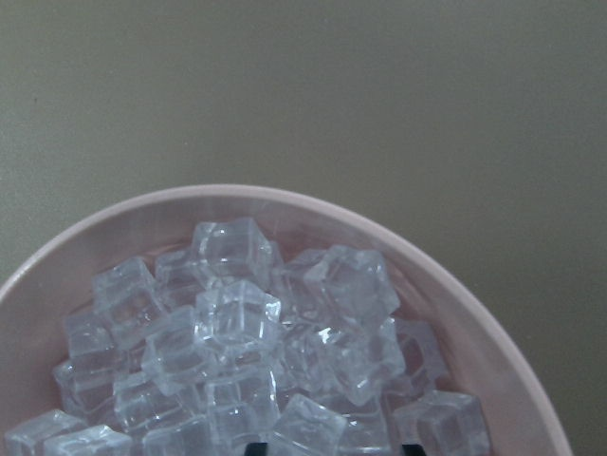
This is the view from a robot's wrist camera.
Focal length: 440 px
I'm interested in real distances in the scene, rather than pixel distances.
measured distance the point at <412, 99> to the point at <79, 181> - 191 mm
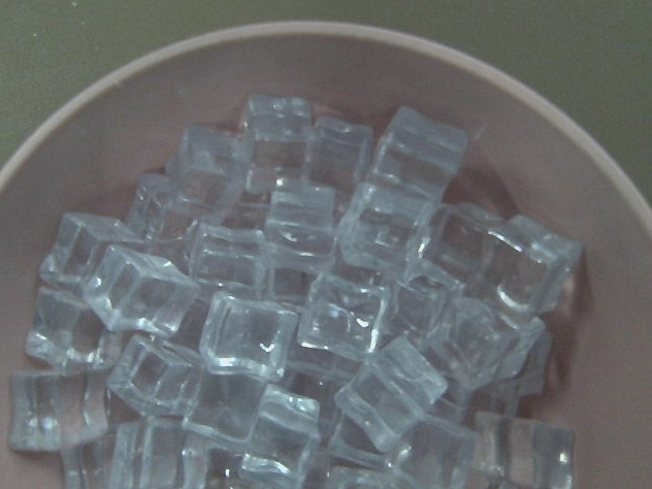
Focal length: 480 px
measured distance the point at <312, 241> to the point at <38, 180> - 81 mm
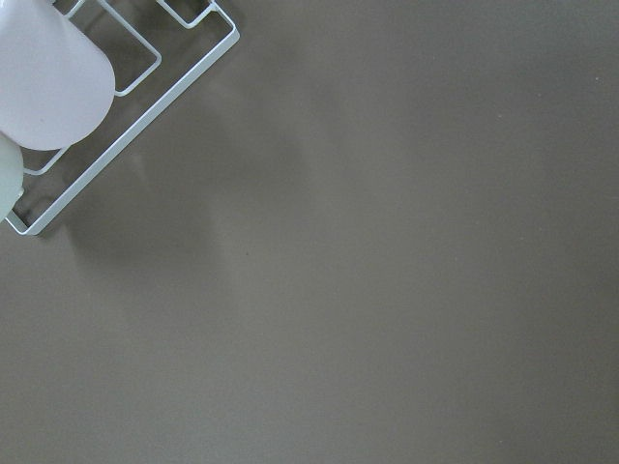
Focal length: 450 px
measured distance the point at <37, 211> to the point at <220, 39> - 197 mm
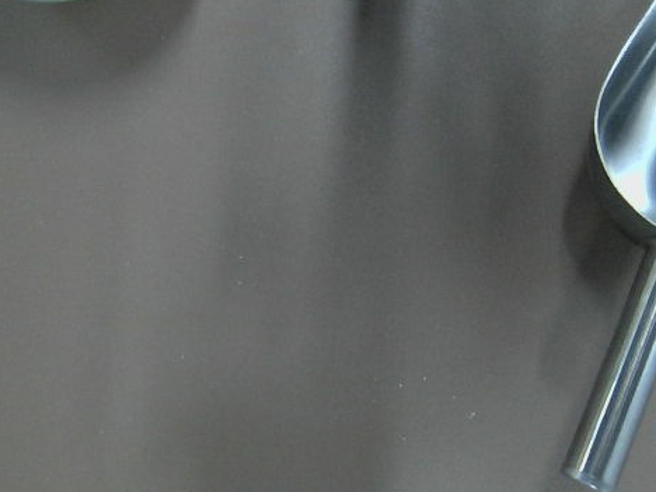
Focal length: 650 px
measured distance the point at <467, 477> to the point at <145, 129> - 220 mm
